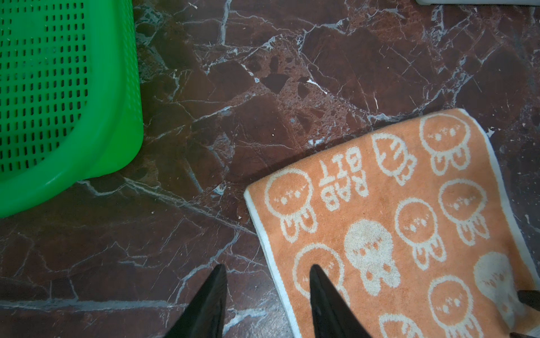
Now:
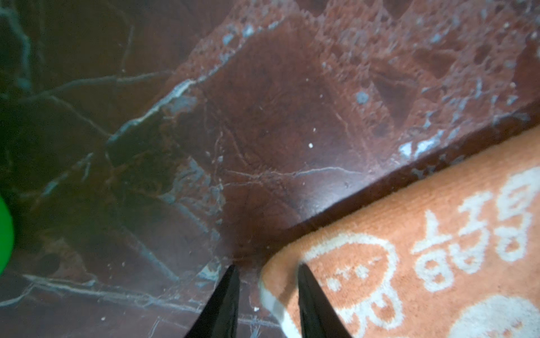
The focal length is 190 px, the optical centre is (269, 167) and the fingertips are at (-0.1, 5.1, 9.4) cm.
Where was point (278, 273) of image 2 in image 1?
[256, 189]
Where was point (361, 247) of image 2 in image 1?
[296, 177]
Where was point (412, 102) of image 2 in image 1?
[311, 124]
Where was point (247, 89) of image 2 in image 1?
[250, 111]
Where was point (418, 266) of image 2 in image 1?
[322, 194]
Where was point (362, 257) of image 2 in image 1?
[298, 184]
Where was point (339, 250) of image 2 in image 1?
[286, 177]
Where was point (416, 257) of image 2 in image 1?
[321, 189]
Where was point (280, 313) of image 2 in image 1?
[255, 215]
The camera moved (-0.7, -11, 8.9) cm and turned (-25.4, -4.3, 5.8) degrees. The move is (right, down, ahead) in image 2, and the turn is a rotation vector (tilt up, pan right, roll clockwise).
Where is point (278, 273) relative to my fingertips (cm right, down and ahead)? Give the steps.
Same point in image 1: (256, 189)
Lens distortion: small
Corrected for the turn = (256, 189) rotated by (25.4, 4.3, -5.8) degrees = (268, 103)
Parallax in y = 103 - 273 = -170 px
Pixels from centre = 103 - 167 = -64 px
Depth = (focal length * move down - pixels from centre * move ahead) / parallax = (190 * (-11) - (-64) * 8.9) / (-170) = (-2090 - (-569.6)) / (-170) = -1520.4 / (-170) = 8.9 cm
Right of the camera: about 0.4 cm
Down from the camera: about 4.7 cm
Offset = (right, down, depth) - fingertips = (0.4, 4.7, 8.9) - (-0.1, 5.1, 9.4) = (0.5, -0.4, -0.5) cm
Between the fingers? yes
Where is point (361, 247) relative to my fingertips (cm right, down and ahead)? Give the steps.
Same point in image 1: (296, 177)
Lens distortion: small
Corrected for the turn = (296, 177) rotated by (25.4, 4.3, -5.8) degrees = (310, 84)
Parallax in y = 84 - 247 = -163 px
Pixels from centre = 84 - 167 = -83 px
Depth = (focal length * move down - pixels from centre * move ahead) / parallax = (190 * (-11) - (-83) * 8.9) / (-163) = (-2090 - (-738.7)) / (-163) = -1351.3 / (-163) = 8.3 cm
Right of the camera: about 4.0 cm
Down from the camera: about 3.2 cm
Offset = (right, down, depth) - fingertips = (4.0, 3.2, 8.3) - (-0.1, 5.1, 9.4) = (4.1, -1.9, -1.1) cm
Between the fingers? no
